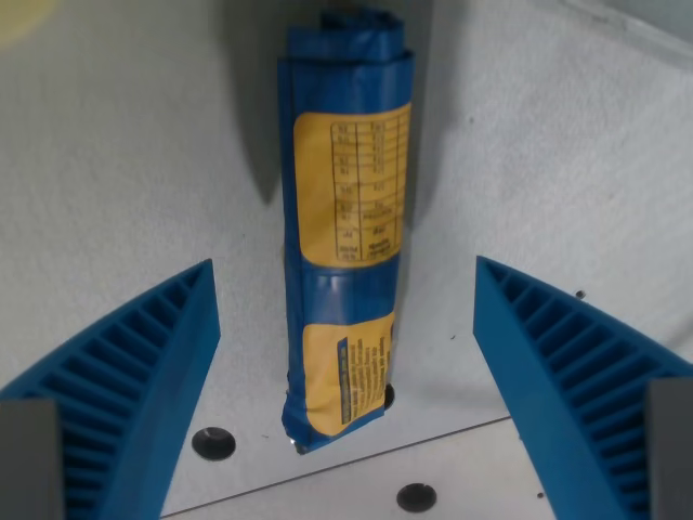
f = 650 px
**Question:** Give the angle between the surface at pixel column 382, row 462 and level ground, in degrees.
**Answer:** 0

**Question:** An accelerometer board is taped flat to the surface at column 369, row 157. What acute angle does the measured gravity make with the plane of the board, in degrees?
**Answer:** 85

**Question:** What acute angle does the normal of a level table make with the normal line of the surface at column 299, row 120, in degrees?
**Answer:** 44

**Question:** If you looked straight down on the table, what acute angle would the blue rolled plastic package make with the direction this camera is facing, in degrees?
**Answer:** 4

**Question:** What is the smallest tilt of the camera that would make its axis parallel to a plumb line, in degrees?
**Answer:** 28

